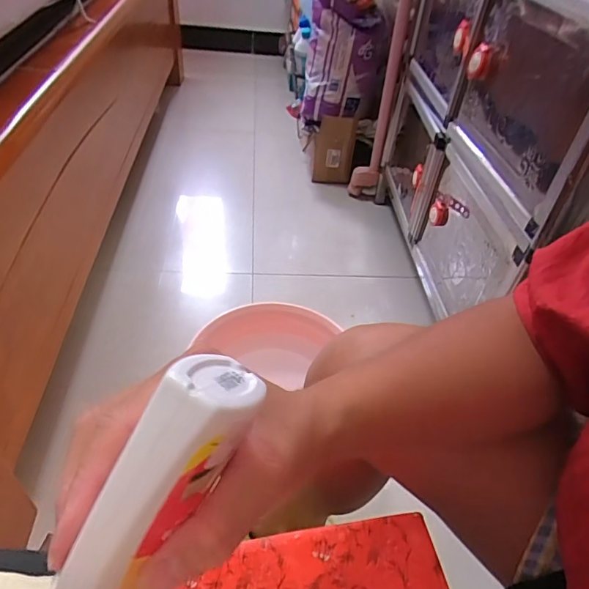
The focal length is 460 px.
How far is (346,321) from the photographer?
109.0cm

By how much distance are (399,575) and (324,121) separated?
1.321 meters

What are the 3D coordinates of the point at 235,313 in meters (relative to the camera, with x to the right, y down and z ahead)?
(-0.117, 0.037, 0.919)

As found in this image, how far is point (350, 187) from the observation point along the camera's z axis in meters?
1.471

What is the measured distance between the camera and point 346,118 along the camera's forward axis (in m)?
1.367

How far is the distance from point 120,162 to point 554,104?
47.01 inches

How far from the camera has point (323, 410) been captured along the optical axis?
222 mm

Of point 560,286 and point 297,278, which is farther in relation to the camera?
point 297,278

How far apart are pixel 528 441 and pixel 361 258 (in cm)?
114.9

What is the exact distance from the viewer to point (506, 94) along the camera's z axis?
0.693 m

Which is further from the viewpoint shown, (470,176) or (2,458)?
(470,176)

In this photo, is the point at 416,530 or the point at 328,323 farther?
the point at 328,323

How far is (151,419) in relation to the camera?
0.142 meters

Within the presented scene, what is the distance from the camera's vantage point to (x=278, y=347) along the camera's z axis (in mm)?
946

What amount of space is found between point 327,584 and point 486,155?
2.170ft

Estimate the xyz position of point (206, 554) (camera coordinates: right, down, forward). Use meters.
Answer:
(-0.029, 0.087, 0.154)

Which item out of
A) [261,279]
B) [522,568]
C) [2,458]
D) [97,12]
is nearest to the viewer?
[522,568]

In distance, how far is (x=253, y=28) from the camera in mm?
2396

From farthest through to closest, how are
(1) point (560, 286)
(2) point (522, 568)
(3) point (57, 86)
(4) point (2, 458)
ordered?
1. (3) point (57, 86)
2. (4) point (2, 458)
3. (2) point (522, 568)
4. (1) point (560, 286)

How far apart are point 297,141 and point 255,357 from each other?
91.2 centimetres

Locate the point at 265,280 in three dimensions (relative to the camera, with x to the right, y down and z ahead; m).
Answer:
(-0.074, -0.034, 1.176)

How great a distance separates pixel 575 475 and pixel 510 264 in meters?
0.459

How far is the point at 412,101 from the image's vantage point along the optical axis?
4.082 ft
